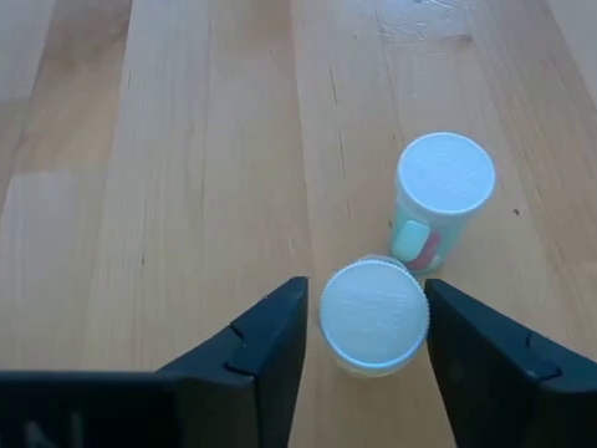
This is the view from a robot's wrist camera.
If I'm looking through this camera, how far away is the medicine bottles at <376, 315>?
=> The camera is 9.5 cm from the medicine bottles at <376, 315>.
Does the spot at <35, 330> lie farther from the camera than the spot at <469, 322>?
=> yes
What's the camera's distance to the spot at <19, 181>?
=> Maybe 20.3 cm.
